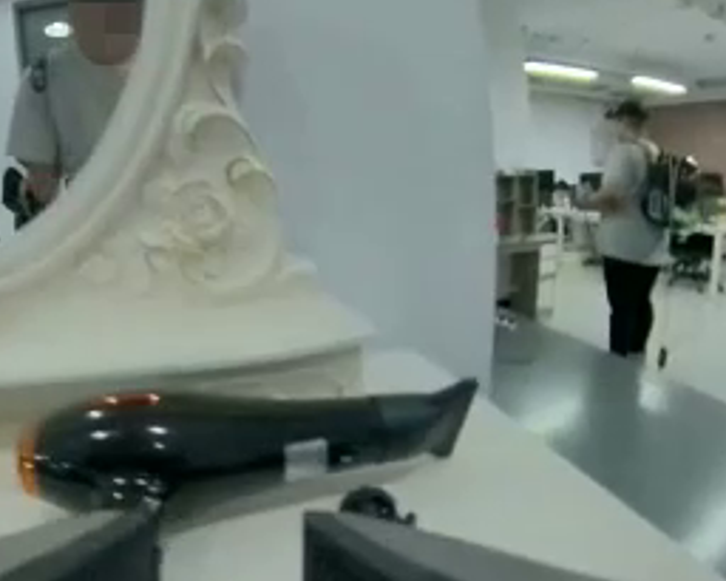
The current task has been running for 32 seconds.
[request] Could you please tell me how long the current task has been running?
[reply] 32 seconds.
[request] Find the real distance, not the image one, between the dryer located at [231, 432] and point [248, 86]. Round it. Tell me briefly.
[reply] About 35 cm, straight-line.
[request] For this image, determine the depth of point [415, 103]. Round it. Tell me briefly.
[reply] Close to 52 cm.
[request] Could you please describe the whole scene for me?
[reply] The camera looks across a white tabletop beside a decorative cream mirror, with the dark tips of a gripper at the bottom edge. A glossy black hair dryer with orange accents lies on the tabletop. Beyond a pale panel, a person stands in a bright room with desks and ceiling lights.
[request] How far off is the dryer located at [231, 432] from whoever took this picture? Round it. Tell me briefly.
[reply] 24 cm, roughly.
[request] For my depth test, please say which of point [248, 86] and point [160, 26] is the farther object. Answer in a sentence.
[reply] Point [248, 86] is the more distant one.
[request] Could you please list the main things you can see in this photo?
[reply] I can see a black hair dryer on a white surface, an ornate cream mirror frame, a person wearing a backpack, and some office furniture in the background.
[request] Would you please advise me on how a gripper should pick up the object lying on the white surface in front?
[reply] Close the jaws gently but firmly around a narrow part of its body, taking care because the glossy surface may be slippery.
